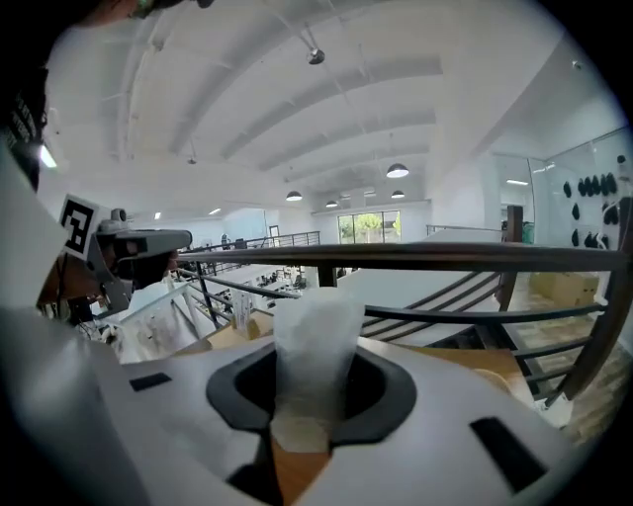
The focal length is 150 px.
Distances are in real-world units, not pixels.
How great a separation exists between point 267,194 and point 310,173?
1.780 metres

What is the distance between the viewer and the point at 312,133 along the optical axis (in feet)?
10.856

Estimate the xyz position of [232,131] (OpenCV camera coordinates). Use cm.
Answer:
(-198.2, -294.4, 264.5)

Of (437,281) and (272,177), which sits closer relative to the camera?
(437,281)

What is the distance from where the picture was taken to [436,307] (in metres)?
1.340

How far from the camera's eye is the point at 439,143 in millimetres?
2523

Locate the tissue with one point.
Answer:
(316, 332)

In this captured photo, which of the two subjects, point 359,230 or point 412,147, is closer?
point 412,147

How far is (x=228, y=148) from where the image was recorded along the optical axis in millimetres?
3253

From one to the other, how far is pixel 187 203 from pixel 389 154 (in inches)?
251.42

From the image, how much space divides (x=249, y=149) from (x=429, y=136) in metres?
5.107

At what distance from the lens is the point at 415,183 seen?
16.721ft

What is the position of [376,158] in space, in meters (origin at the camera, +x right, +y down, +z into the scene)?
(1.910, -3.163, 4.138)

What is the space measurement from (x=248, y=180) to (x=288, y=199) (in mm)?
1809

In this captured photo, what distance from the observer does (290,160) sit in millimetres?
4173

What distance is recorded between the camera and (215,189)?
3930 millimetres

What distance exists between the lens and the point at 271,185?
17.303 ft

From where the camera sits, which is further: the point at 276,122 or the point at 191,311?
the point at 276,122
